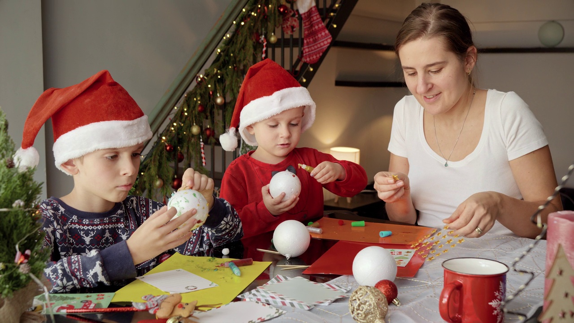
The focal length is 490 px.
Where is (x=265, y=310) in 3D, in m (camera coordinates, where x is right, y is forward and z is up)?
(-0.04, 0.92, -0.28)

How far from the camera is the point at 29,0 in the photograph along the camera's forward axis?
3068 millimetres

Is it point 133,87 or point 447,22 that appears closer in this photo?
point 447,22

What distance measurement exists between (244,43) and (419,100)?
5.29ft

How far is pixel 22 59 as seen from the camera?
10.0 feet

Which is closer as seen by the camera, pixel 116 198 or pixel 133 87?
pixel 116 198

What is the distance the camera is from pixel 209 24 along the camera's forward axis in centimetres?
423

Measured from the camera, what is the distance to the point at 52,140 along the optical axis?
3287mm

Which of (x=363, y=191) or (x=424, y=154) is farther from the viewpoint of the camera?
(x=363, y=191)

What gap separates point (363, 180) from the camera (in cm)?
199

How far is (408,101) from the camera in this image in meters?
1.98

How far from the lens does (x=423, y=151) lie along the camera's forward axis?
1.85m

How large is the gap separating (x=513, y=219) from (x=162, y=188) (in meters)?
2.30

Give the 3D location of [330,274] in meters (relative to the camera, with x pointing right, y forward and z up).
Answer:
(0.10, 1.12, -0.26)

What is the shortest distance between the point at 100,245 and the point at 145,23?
2.86 metres

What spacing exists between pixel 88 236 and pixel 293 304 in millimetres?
688

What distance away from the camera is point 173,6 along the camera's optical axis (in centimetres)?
401

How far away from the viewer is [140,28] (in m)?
3.80

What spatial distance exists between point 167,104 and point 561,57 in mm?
3261

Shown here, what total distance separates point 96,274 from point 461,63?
130 centimetres

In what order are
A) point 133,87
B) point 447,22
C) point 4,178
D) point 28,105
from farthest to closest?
1. point 133,87
2. point 28,105
3. point 447,22
4. point 4,178

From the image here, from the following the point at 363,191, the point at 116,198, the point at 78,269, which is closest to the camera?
the point at 78,269

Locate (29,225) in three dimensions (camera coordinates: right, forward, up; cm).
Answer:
(-39, 74, -10)
